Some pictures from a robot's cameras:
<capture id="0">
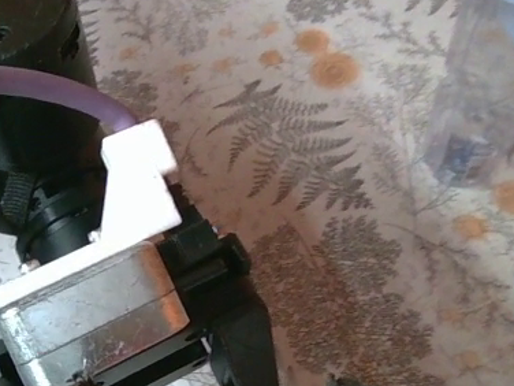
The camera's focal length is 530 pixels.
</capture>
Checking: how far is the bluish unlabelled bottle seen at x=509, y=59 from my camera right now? 29.6 cm
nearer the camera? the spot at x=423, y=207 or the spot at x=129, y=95 the spot at x=423, y=207
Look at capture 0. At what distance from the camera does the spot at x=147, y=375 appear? 20.9 cm
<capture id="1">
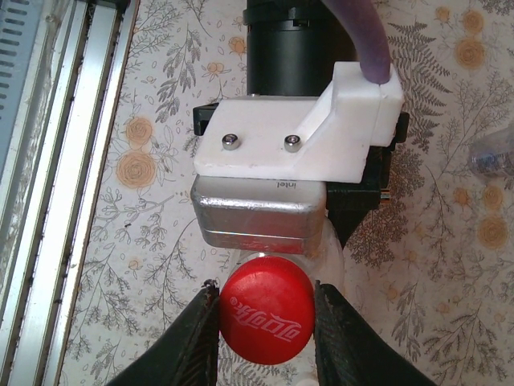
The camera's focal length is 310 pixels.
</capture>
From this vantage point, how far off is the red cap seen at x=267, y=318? 9.3 cm
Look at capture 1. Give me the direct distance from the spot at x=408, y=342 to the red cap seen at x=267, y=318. 31.9 cm
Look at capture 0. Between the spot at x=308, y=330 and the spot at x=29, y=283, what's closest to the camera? the spot at x=29, y=283
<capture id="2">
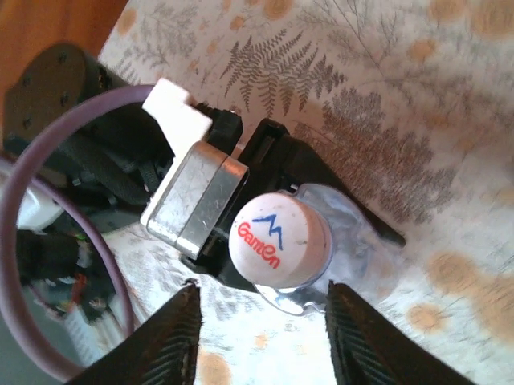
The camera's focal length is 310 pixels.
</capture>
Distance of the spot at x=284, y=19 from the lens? 34.7 cm
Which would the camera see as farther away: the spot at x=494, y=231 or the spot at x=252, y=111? the spot at x=252, y=111
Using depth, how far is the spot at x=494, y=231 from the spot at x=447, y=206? 3.4 cm
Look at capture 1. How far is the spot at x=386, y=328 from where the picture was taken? 33.7 cm
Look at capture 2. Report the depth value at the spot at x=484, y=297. 21.8 cm
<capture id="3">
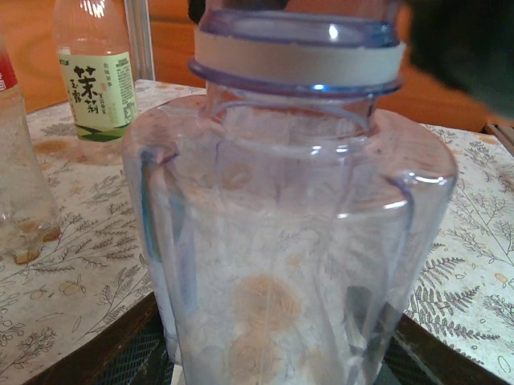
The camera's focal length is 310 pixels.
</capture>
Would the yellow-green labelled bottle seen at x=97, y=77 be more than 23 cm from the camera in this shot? yes
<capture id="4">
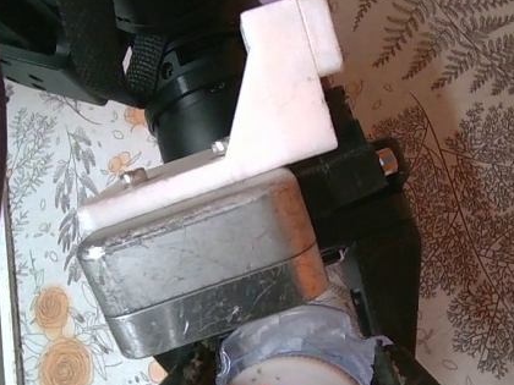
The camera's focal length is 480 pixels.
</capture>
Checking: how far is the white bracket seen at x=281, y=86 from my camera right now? 8.7 cm
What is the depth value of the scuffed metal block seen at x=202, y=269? 8.3 cm
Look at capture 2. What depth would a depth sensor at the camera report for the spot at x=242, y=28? 37.7 cm
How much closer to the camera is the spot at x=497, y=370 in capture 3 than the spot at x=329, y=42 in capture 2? 13.4 cm
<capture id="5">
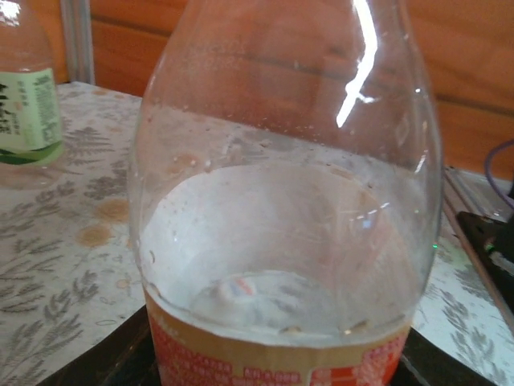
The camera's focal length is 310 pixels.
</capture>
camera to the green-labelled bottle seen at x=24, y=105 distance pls 27.5 cm
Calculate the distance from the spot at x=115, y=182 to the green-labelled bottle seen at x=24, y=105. 11.5 cm
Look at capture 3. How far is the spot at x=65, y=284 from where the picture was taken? 21.0 cm
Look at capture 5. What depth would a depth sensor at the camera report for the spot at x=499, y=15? 49.3 cm
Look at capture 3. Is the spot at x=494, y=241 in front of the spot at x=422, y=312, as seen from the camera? no
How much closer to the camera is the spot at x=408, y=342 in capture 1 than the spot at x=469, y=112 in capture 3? 23.0 cm
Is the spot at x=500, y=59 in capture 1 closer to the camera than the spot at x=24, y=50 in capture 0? no
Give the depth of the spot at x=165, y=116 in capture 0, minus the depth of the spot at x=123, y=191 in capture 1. 13.8 cm
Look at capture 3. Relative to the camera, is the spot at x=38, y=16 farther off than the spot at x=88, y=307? yes
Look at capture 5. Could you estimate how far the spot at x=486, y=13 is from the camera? 49.5 cm
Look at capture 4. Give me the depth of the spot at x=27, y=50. 18.9 cm
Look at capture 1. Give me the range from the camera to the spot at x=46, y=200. 30.7 cm
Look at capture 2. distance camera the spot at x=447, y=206 23.9 cm
